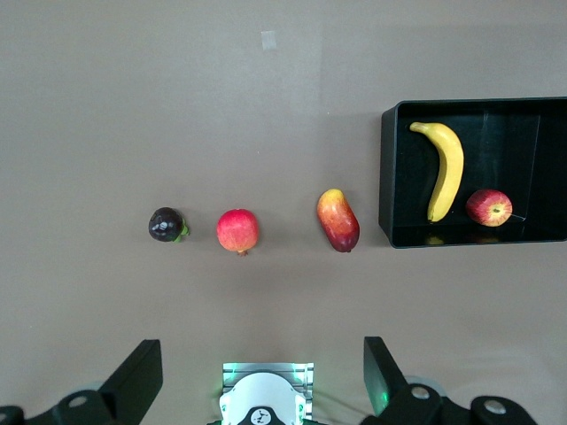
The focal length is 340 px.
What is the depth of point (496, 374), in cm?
77.1
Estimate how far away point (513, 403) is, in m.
0.096
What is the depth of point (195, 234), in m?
0.664
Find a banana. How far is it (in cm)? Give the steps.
Pixel: (441, 136)
Edge pixels: (432, 122), (449, 206)
Apparent span = √((449 - 432)² + (206 - 122)²) = 86 px
Real span ≈ 15.6 cm
Depth = focal length · real span / apparent span = 340 · 15.6 / 86 = 61.7 cm
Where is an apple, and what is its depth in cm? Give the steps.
Pixel: (489, 205)
Edge pixels: (481, 224), (497, 191)
Apparent span = √((497 - 481)² + (224 - 191)²) = 37 px
Real span ≈ 6.7 cm
Depth = focal length · real span / apparent span = 340 · 6.7 / 37 = 61.6 cm
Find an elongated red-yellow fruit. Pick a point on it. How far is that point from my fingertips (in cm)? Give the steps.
Where the fingertips would meet: pixel (264, 346), depth ≈ 16.4 cm
Elongated red-yellow fruit: pixel (335, 216), depth ≈ 61.9 cm
Forward = object depth - fingertip depth = 61.9 - 16.4 = 45.5 cm
Right of the fingertips ≈ 9.9 cm
Down from the fingertips ≈ -6.2 cm
Distance = √(forward² + right² + down²) = √(45.5² + 9.9² + (-6.2)²) = 47.0 cm
